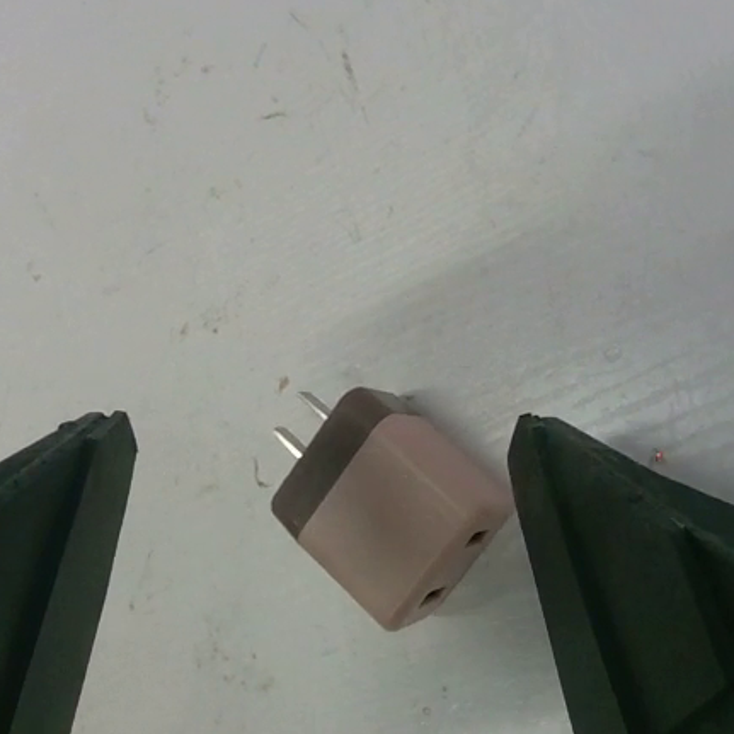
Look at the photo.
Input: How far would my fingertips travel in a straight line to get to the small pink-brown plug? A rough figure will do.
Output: 3 cm.
